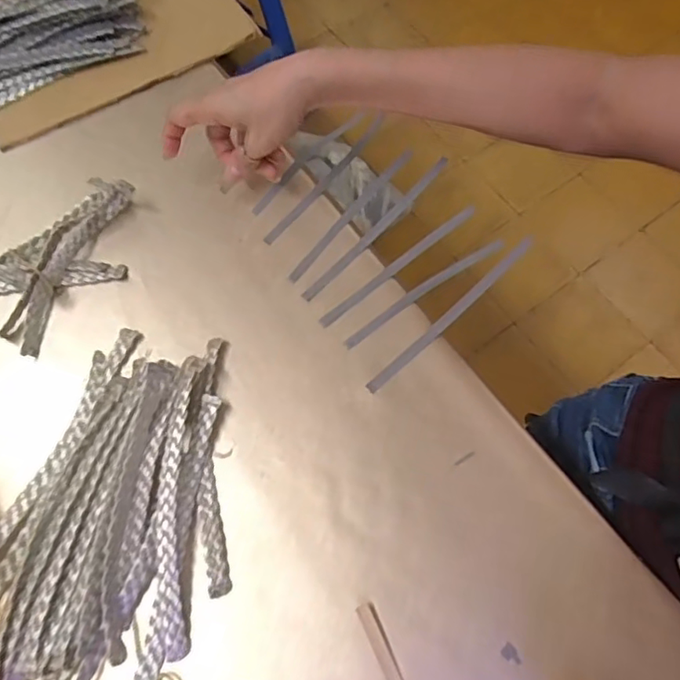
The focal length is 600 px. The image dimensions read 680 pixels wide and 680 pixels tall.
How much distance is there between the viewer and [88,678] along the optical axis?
387mm

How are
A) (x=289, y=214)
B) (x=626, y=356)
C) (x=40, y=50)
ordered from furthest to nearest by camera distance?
1. (x=626, y=356)
2. (x=40, y=50)
3. (x=289, y=214)

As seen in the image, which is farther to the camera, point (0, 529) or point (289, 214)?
point (289, 214)

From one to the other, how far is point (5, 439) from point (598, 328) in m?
1.042

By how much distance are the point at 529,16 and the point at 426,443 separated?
1572 mm

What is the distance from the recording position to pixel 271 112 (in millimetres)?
436

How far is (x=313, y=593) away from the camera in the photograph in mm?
402

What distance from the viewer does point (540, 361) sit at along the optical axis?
116.5 cm

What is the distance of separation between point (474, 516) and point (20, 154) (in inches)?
19.39

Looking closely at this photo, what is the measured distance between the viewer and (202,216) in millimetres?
515

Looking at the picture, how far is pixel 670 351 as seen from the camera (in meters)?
1.154

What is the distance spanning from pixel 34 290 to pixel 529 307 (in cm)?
96.4

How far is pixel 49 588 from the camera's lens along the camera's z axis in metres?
0.400

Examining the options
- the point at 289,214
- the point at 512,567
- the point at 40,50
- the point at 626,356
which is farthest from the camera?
the point at 626,356

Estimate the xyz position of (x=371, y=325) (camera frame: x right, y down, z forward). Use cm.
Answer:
(2.8, -1.4, 46.5)

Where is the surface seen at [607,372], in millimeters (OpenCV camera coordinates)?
(525, 59, 1133)

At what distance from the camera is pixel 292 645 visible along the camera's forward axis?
1.291 feet

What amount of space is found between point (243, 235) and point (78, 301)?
0.137 m

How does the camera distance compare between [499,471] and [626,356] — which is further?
[626,356]

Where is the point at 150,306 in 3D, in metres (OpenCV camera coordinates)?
(-0.145, -0.031, 0.490)

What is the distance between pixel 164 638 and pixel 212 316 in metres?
0.212

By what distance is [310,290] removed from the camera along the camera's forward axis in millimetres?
479

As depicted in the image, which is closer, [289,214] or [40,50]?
[289,214]
